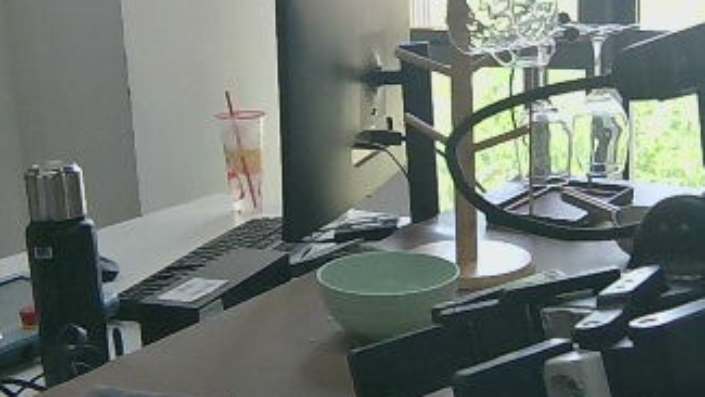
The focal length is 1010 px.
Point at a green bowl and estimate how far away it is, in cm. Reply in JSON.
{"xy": [376, 306], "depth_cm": 88.5}
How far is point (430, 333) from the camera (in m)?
0.35
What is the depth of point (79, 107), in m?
2.63
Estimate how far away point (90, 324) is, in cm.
106.4
